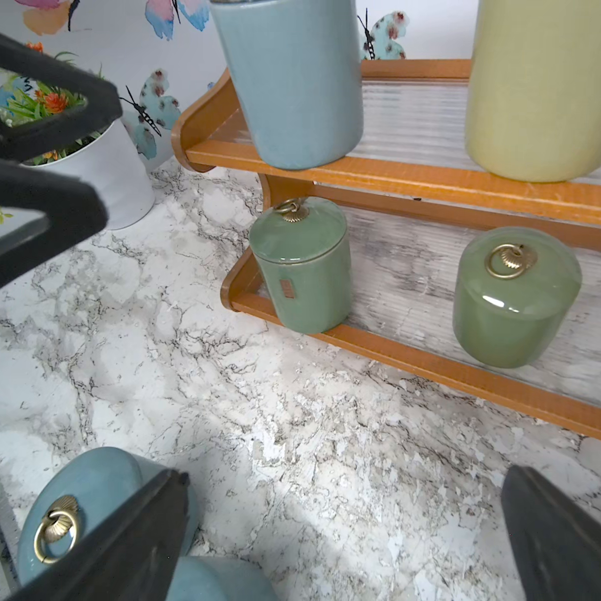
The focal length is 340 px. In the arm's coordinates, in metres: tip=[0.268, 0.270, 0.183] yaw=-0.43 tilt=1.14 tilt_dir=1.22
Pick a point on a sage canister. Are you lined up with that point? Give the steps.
Sage canister: pixel (520, 272)
Spot straight below the gripper: (381, 547)
Offset right in the image ≈ 0.102 m
Offset up in the image ≈ 0.123 m
Image right, in the arm's axes = (cos(yaw), sin(yaw)) = (cos(-0.43), sin(-0.43)) = (0.909, -0.417)
Image up, in the arm's axes = (-sin(yaw), cos(yaw)) = (0.417, 0.909)
Move = offset right × image right + offset up × image up = 0.102 × (0.909, -0.417) + 0.123 × (0.417, 0.909) = (0.144, 0.069) m
New position = tip + move = (0.268, 0.270) + (0.144, 0.069) = (0.412, 0.339) m
Distance to move = √(0.144² + 0.069²) = 0.160 m
Lined up (within 0.02 m)? 0.160 ≥ 0.02, so no
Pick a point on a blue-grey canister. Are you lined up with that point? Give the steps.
Blue-grey canister: pixel (289, 42)
Spot straight below the gripper: (381, 547)
Offset right in the image ≈ -0.016 m
Offset up in the image ≈ 0.170 m
Image right, in the arm's axes = (cos(yaw), sin(yaw)) = (cos(-0.43), sin(-0.43)) = (0.909, -0.417)
Image up, in the arm's axes = (-sin(yaw), cos(yaw)) = (0.417, 0.909)
Move = offset right × image right + offset up × image up = -0.016 × (0.909, -0.417) + 0.170 × (0.417, 0.909) = (0.056, 0.161) m
New position = tip + move = (0.268, 0.270) + (0.056, 0.161) = (0.324, 0.431) m
Distance to move = √(0.056² + 0.161²) = 0.170 m
Lined up (within 0.02 m)? 0.170 ≥ 0.02, so no
